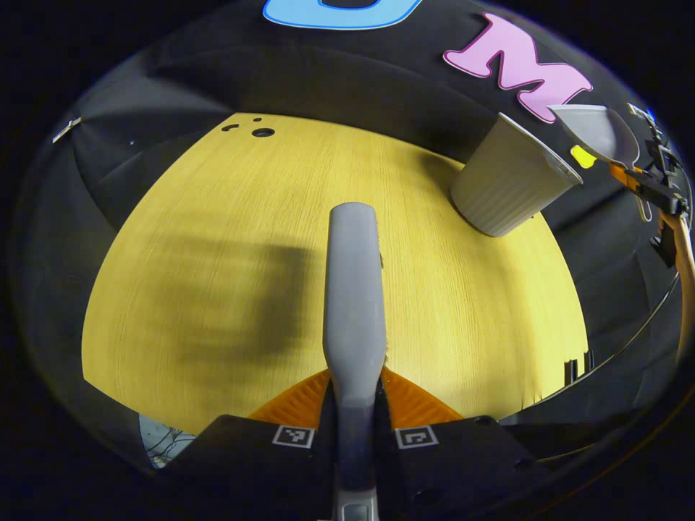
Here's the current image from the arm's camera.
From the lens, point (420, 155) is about 20.6 in away.
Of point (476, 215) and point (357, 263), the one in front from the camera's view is point (357, 263).
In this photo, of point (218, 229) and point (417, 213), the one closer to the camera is point (218, 229).
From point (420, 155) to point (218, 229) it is 20.0 in.
